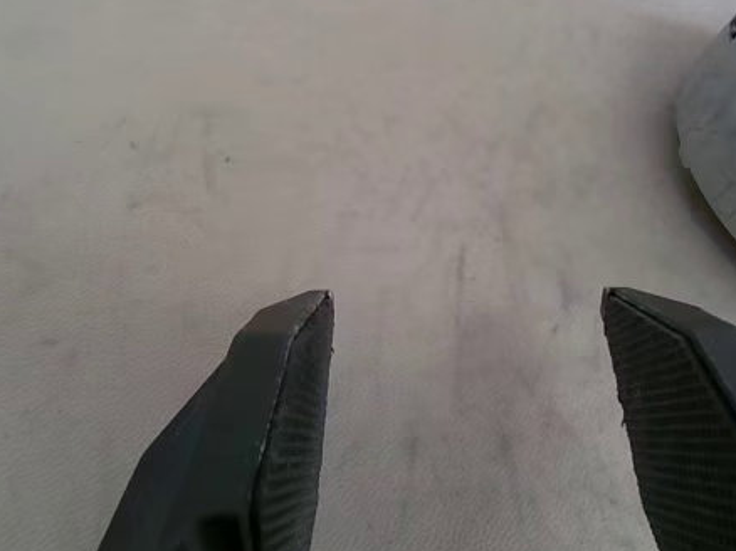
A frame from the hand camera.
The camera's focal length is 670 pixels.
Can you tell how far point <609, 303> is from the camera? Report lengths in cm. A rough figure will do.
Answer: 11cm.
Estimate the camera's range to point <69, 541>. Report lengths in cm. A rough figure will do.
Answer: 10cm.
What distance is point <2, 459> from the camera at? Report lengths in cm. A rough figure will do.
Answer: 10cm.
Need to know the nearer one: point <288, 533> or point <12, 44>.
Answer: Point <288, 533>.
Point <276, 22> — depth? Report lengths in cm. A rough figure will do.
Answer: 15cm.
